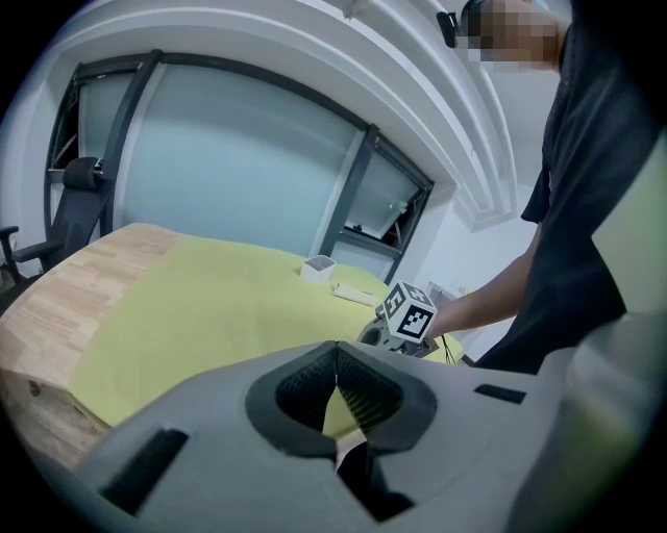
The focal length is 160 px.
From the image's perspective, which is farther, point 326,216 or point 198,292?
point 326,216

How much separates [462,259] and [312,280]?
2.31m

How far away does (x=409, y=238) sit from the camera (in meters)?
1.59

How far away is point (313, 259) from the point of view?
0.66 meters

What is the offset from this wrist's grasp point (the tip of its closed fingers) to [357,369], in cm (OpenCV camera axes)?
(0.7, 0.7, -2.9)

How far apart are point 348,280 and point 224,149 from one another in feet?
3.50

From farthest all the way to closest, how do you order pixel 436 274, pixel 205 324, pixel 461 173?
pixel 436 274
pixel 461 173
pixel 205 324

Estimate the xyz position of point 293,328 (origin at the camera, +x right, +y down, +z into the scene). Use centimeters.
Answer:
(-9.2, 14.8, 35.0)

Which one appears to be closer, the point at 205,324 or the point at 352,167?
the point at 205,324

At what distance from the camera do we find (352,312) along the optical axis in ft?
1.69

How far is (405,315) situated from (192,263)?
22.90 inches

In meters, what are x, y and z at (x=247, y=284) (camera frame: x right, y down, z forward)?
(-0.252, 0.057, 0.433)

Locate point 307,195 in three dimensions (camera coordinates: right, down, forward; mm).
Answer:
(-174, -506, 1063)

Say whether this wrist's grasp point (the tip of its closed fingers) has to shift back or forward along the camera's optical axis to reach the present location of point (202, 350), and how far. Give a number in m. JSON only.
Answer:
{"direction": "forward", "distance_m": 0.093}

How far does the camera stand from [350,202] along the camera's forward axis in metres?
1.13

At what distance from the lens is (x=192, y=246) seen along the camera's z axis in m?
0.48

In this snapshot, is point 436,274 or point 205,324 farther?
point 436,274

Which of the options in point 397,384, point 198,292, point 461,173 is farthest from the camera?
point 461,173

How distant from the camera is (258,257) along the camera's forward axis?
0.64m

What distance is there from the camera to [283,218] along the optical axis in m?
1.07

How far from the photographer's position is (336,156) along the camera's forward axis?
3.306 feet

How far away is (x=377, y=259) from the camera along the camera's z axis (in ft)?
5.40

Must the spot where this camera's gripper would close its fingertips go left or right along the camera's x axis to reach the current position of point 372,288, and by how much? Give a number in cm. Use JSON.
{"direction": "right", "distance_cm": 20.1}

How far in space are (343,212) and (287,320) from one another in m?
0.96

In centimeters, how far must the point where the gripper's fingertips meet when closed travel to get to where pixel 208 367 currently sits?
24.0

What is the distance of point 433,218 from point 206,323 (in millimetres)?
1775

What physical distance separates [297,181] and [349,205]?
1.361 feet
